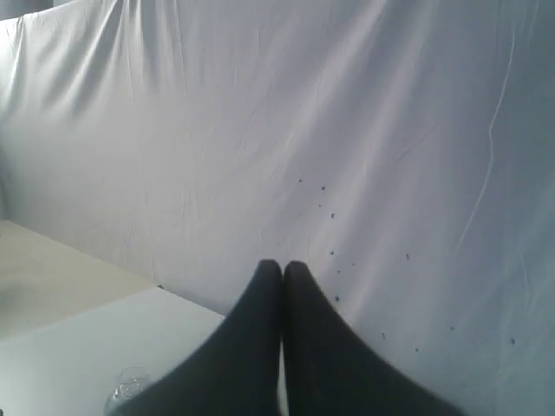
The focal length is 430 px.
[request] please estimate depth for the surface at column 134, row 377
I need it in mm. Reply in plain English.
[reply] The surface at column 134, row 377 lies at roughly 889 mm from the camera.
